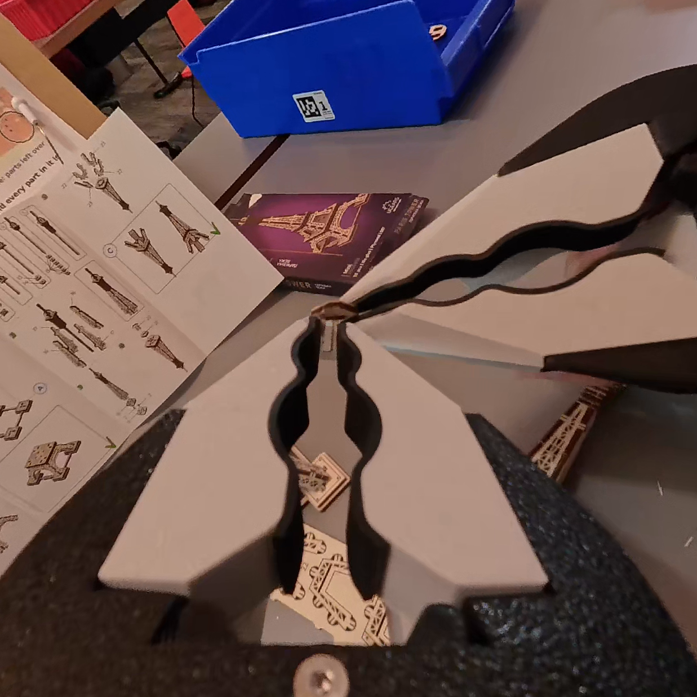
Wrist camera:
How much distance separates the camera from the tower spire at (568, 435), in inches? Round it. Spell it out.
Answer: Eight inches.
Give me the range from the camera to the spot at pixel (100, 291). Give it in inches. Round it. Spell it out.
Answer: Thirteen inches.
Can you estimate how far the blue bin at (369, 38) is from the purple kit box at (328, 236), in inches? Round it. Spell it out.
Answer: Six inches.
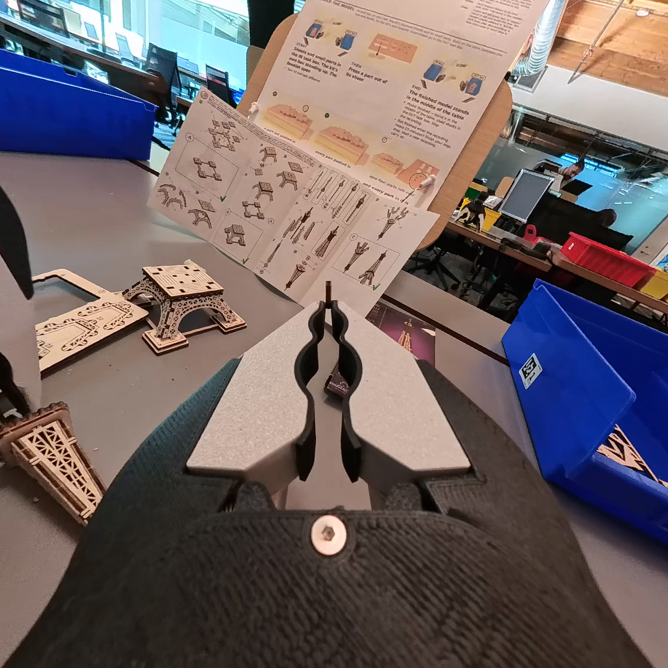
How much distance separates the camera from the blue bins at (586, 396), in inches? Round it. Spell it out.
Answer: Ten inches.
Give me the range from the camera to the propped instruction sheets at (357, 137). Give it in inches. Round it. Spell it out.
Answer: Fifteen inches.
Can you estimate how far the propped instruction sheets at (357, 137) is from the blue bins at (586, 396), in inches? Round it. Spell it out.
Answer: Fifteen inches.
